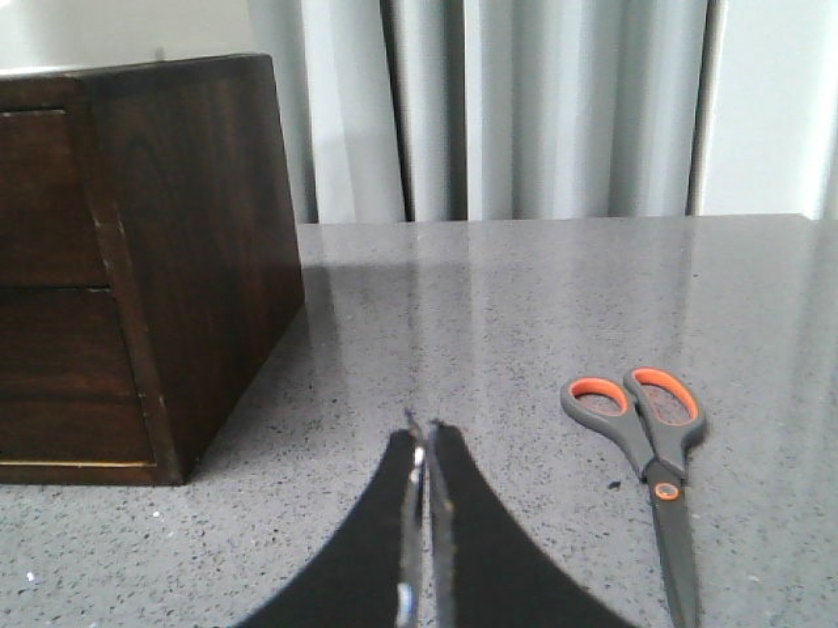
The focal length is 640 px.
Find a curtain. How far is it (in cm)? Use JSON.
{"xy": [524, 105], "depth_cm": 72.6}
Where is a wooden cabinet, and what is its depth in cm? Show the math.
Pixel: (198, 249)
Edge pixels: (151, 63), (151, 484)
Size in the image = 484 - 63 = 421 px
Actual size ~ 21.2 cm
Distance from the camera = focal length * actual size / size in the image = 640 * 21.2 / 421 = 32.2 cm
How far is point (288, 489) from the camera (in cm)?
33.1
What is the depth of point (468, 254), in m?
0.656
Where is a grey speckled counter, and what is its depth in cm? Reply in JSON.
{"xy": [524, 314], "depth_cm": 51.6}
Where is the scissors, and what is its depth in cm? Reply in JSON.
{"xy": [652, 472], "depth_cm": 31.9}
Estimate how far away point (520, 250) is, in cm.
66.0
